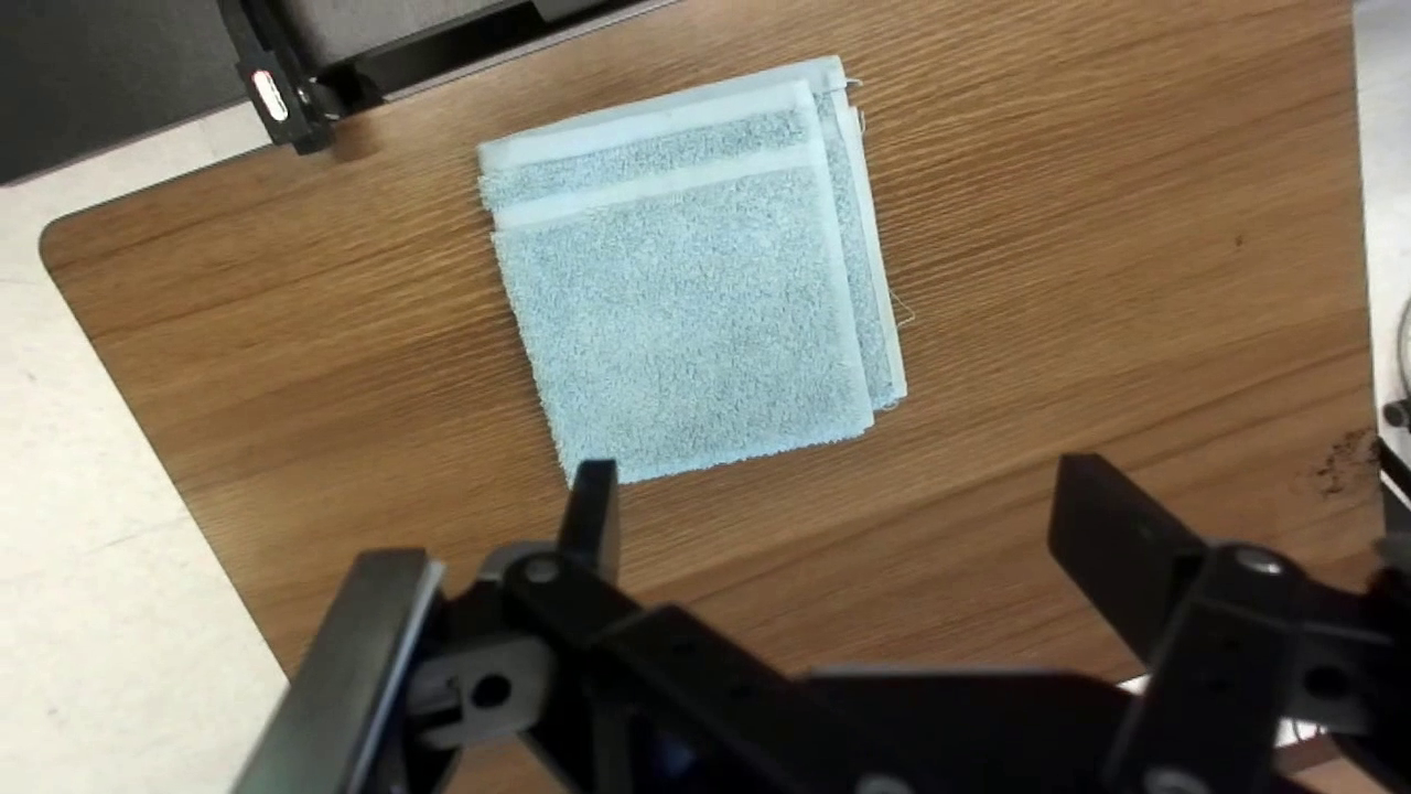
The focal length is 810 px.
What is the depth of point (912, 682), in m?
0.093
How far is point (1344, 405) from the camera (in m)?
0.437
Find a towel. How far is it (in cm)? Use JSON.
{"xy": [684, 298], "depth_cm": 37.2}
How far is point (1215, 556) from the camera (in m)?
0.113
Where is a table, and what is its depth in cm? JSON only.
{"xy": [1124, 287], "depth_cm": 40.7}
